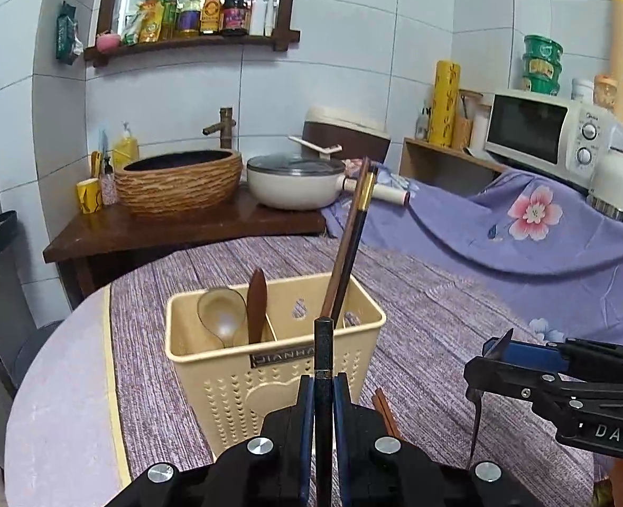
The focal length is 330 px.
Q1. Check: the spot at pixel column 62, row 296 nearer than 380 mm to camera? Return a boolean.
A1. False

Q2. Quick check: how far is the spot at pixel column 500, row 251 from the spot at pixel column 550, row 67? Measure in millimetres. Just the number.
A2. 705

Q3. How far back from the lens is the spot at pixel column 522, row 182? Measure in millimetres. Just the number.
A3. 745

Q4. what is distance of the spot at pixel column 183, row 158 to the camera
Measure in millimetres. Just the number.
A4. 1032

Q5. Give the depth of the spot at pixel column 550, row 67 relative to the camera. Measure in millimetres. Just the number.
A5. 725

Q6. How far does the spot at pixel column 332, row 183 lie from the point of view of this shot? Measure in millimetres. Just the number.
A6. 856

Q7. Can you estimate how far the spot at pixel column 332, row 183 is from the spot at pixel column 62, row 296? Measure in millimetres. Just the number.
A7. 875

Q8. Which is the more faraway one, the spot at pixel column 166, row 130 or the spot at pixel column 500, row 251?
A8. spot at pixel column 166, row 130

